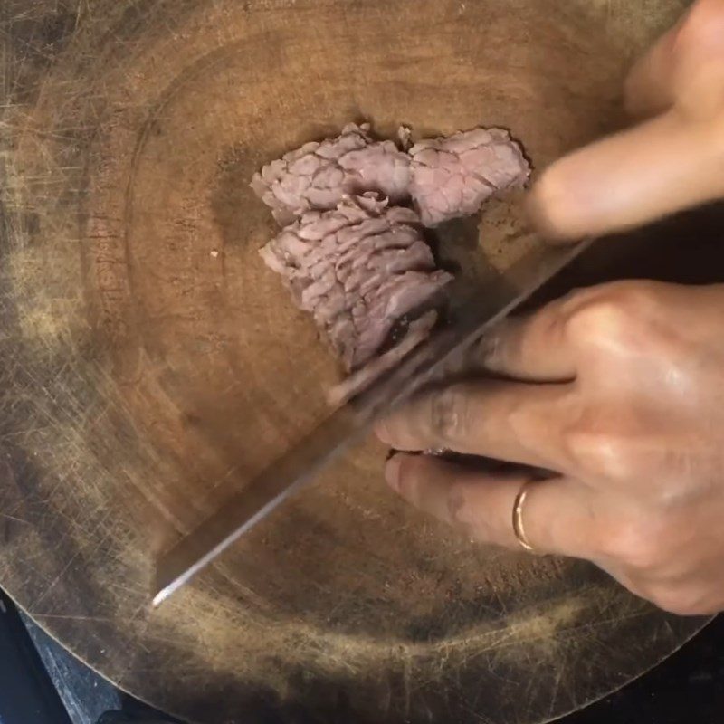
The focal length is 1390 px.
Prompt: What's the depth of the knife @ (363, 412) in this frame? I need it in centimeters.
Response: It's roughly 41.2 centimeters from the lens.

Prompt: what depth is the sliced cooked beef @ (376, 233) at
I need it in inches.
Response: Estimated at 16.7 inches.

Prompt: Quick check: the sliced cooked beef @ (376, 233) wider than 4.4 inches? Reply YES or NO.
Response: NO

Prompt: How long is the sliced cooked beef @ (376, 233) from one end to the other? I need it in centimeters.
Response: 9.3 centimeters, roughly.

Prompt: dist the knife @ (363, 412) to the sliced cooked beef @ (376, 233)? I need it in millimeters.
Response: Roughly 55 millimeters in a straight line.

